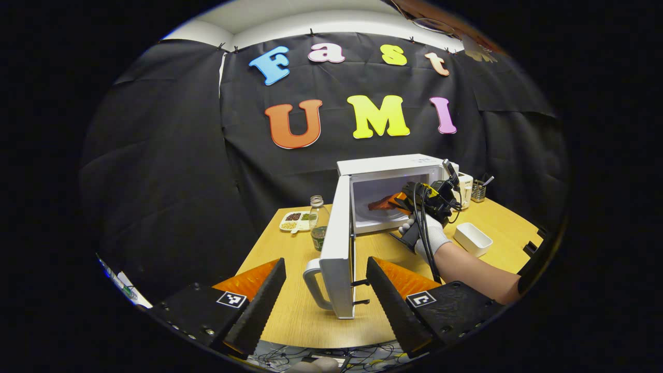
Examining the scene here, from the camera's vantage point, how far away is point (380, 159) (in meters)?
0.613

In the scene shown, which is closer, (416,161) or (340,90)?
(416,161)

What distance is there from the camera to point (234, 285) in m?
0.082

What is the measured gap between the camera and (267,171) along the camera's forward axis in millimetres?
795

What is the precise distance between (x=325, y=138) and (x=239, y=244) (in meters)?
0.781

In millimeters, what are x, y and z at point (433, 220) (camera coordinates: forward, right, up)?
(280, 209, -73)

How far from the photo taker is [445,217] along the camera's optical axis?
0.302m

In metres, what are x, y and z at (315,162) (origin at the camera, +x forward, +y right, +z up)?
(0.823, -0.071, 0.149)

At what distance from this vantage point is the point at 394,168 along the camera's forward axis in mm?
439

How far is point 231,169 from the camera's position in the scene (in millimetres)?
725

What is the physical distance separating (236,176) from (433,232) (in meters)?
0.855

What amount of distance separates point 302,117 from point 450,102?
0.957m

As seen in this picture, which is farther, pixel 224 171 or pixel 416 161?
pixel 224 171

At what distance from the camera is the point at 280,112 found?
0.733m

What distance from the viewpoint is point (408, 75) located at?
2.284 ft

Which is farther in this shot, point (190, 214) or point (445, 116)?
point (445, 116)

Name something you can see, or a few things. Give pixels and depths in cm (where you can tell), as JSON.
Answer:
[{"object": "glass jar", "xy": [316, 204]}, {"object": "wooden table", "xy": [290, 321]}, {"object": "wire utensil holder", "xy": [479, 190]}, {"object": "white microwave", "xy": [393, 166], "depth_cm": 47.7}, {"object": "clear plastic bottle", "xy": [319, 237]}, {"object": "white tray", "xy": [472, 237]}]

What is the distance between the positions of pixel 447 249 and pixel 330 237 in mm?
195
